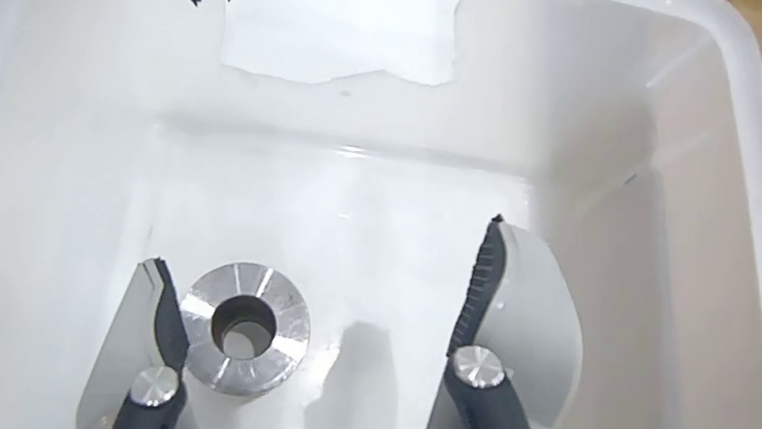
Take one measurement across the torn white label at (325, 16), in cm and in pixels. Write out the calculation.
Real span ≈ 7.0 cm
Edge pixels: (226, 6), (453, 29)
Span in pixels = √((453 - 226)² + (29 - 6)²) = 228 px
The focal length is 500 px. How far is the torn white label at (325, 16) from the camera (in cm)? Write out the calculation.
Distance = focal length × real span / span in pixels = 500 × 7.0 / 228 = 15.4 cm
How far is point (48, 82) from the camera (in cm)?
12.9
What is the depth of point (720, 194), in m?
0.129
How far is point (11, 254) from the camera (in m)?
0.126
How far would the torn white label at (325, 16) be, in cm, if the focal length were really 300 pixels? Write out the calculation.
Distance = focal length × real span / span in pixels = 300 × 7.0 / 228 = 9.2 cm
